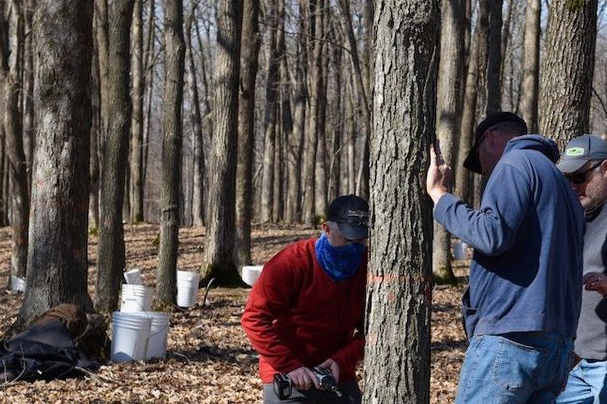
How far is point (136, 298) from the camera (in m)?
10.51
